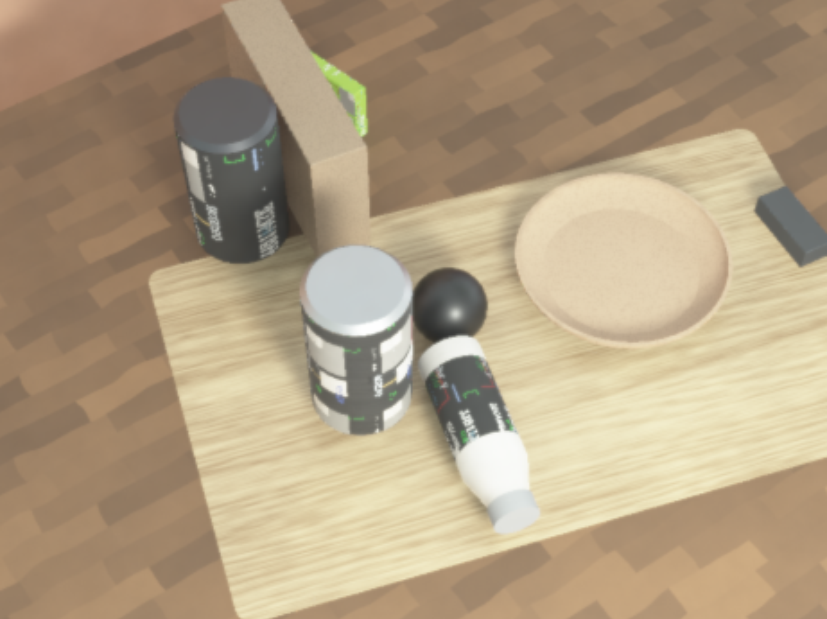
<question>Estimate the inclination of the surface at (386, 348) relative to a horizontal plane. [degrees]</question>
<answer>approximately 90 degrees</answer>
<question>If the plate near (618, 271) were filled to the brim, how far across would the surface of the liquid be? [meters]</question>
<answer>approximately 0.144m</answer>
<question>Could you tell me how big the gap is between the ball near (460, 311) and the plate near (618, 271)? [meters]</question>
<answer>approximately 0.030m</answer>
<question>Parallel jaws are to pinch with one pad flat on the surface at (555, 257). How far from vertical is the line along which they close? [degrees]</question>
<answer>approximately 0 degrees</answer>
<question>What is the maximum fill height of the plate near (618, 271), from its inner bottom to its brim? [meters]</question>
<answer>approximately 0.015m</answer>
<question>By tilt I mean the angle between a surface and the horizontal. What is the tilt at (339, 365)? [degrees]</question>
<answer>approximately 90 degrees</answer>
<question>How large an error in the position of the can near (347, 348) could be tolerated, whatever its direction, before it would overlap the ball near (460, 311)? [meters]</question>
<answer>approximately 0.019m</answer>
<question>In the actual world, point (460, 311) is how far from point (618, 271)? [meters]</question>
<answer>approximately 0.135m</answer>
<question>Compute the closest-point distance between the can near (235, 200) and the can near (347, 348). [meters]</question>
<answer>approximately 0.097m</answer>
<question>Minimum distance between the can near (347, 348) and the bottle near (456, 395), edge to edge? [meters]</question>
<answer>approximately 0.005m</answer>
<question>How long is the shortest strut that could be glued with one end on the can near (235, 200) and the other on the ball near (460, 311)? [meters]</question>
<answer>approximately 0.108m</answer>
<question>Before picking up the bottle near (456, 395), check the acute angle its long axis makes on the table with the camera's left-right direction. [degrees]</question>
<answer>approximately 72 degrees</answer>
